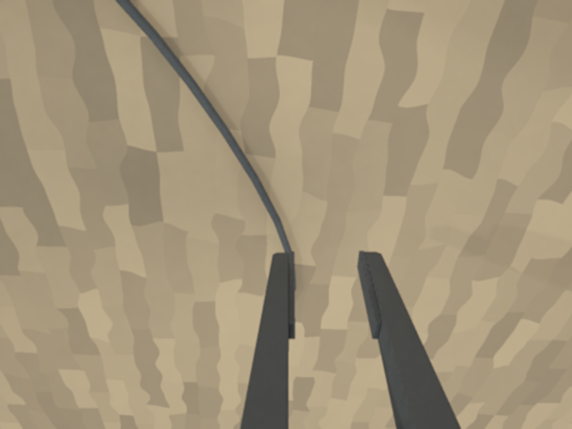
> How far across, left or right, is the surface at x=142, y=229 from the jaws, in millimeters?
Should be 75mm to the left.
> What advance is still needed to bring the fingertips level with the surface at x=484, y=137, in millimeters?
About 47mm.
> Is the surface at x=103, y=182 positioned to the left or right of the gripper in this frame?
Pretty sure it's left.
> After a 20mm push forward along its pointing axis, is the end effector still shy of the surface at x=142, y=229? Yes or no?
yes
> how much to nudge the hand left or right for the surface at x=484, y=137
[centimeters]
Best guess: 6.2cm to the right.
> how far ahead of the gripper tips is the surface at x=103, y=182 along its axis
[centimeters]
Something like 4.5cm.
